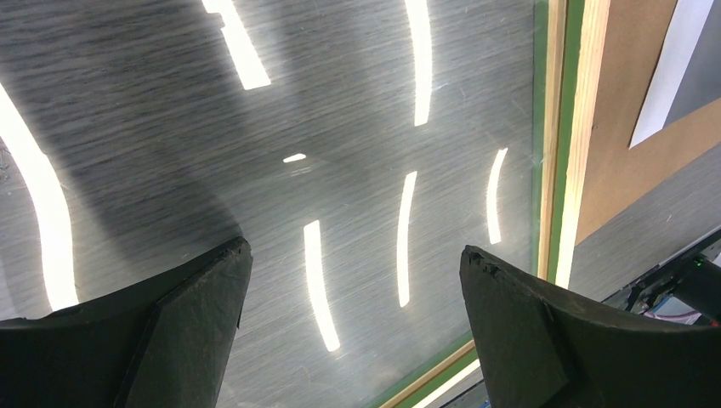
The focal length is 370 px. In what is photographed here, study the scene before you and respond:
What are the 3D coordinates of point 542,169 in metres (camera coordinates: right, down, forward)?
(0.107, -0.021, 0.214)

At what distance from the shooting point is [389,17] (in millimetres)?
129

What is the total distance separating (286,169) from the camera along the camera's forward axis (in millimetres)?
142

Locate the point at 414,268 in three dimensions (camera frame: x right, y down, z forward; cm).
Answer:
(3.2, 3.7, 21.5)

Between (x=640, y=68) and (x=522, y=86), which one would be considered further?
(x=640, y=68)

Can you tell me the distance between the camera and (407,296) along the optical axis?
22.7cm

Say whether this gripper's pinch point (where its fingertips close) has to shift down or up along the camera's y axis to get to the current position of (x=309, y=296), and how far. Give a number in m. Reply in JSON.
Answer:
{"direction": "down", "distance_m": 0.028}

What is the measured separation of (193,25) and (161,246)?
0.255 ft

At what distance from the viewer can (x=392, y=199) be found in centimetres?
17.7

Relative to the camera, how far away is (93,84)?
100 millimetres

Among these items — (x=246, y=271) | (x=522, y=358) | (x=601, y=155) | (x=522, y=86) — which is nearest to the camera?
(x=522, y=358)

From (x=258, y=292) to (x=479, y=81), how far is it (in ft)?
0.453

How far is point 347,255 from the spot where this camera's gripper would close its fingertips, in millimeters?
35

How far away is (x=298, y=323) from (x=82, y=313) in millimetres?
128

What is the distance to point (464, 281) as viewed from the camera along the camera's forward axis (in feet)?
0.461

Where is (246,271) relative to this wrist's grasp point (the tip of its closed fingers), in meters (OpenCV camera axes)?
(-0.043, 0.009, 0.001)

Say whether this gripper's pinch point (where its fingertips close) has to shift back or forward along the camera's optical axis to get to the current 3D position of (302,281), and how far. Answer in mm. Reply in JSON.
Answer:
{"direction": "forward", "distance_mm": 29}

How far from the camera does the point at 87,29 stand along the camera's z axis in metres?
0.093

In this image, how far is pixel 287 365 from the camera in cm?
20.8

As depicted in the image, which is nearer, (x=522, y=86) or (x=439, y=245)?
(x=522, y=86)

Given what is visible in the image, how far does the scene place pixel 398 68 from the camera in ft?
0.463

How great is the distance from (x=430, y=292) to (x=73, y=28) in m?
0.213

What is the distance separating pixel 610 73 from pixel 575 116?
0.045 metres

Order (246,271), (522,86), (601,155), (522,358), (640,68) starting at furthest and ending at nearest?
(601,155) > (640,68) > (522,86) > (246,271) > (522,358)

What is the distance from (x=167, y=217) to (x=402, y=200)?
10.3 centimetres

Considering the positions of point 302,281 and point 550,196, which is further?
point 550,196

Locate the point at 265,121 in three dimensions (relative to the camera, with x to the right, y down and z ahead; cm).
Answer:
(-3.3, -2.9, 12.8)
